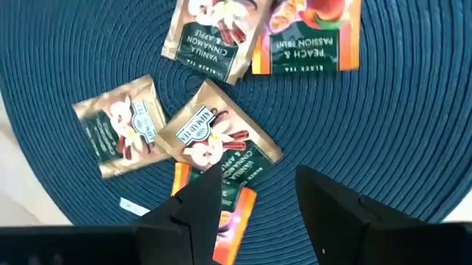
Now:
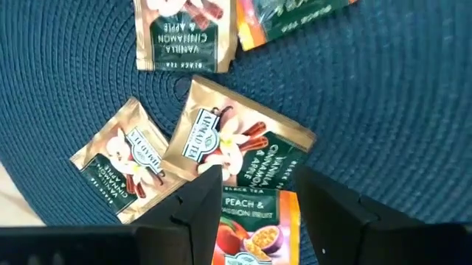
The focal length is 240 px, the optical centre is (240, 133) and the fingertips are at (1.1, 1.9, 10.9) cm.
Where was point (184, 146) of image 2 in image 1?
[179, 129]
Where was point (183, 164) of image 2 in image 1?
[173, 143]
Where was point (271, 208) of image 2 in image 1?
[232, 198]
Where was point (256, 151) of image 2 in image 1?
[235, 151]
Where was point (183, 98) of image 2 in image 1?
[190, 91]
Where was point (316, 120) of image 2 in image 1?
[287, 143]
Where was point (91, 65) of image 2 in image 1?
[121, 35]
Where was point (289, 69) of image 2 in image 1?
[280, 99]
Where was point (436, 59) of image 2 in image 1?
[380, 127]
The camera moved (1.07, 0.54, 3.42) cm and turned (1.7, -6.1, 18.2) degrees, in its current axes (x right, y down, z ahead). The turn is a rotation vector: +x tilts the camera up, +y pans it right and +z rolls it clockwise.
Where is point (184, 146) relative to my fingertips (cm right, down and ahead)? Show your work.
In image 1: (179, 129)
Lens distortion: small
With the camera's turn undone = (179, 129) rotated by (-1.7, 6.1, -18.2) degrees = (208, 151)
Shift in x = 208 - 184 = 24 px
Pixels from centre = 208 - 240 = -32 px
Depth = (focal length * move right - pixels from centre * move ahead) / shift = (240 * 1.07 - (-32) * 3.42) / 24 = (256.8 - (-109.44)) / 24 = 366.24 / 24 = 15.3 cm
Right of the camera = (x - centre x) * depth / focal length = (184 - 240) * 15.3 / 240 = -3.6 cm
Down from the camera = (y - centre y) * depth / focal length = (146 - 133) * 15.3 / 240 = 0.8 cm
From the fingertips = (right, down, depth) - fingertips = (-3.6, 0.8, 15.3) - (1.1, 1.9, 10.9) = (-4.7, -1.1, 4.4) cm
If I closed now, would that point be between the fingertips? no
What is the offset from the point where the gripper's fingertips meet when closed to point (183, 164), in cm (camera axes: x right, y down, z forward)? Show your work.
In image 1: (173, 143)
Lens distortion: small
With the camera's turn undone = (173, 143) rotated by (-1.7, 6.1, -18.2) degrees = (207, 166)
Shift in x = 207 - 183 = 24 px
Pixels from centre = 207 - 240 = -33 px
Depth = (focal length * move right - pixels from centre * move ahead) / shift = (240 * 1.07 - (-33) * 3.42) / 24 = (256.8 - (-112.86)) / 24 = 369.66 / 24 = 15.4 cm
Right of the camera = (x - centre x) * depth / focal length = (183 - 240) * 15.4 / 240 = -3.7 cm
Down from the camera = (y - centre y) * depth / focal length = (164 - 133) * 15.4 / 240 = 2.0 cm
From the fingertips = (right, down, depth) - fingertips = (-3.7, 2.0, 15.4) - (1.1, 1.9, 10.9) = (-4.8, 0.1, 4.5) cm
If I closed now, would that point be between the fingertips? no
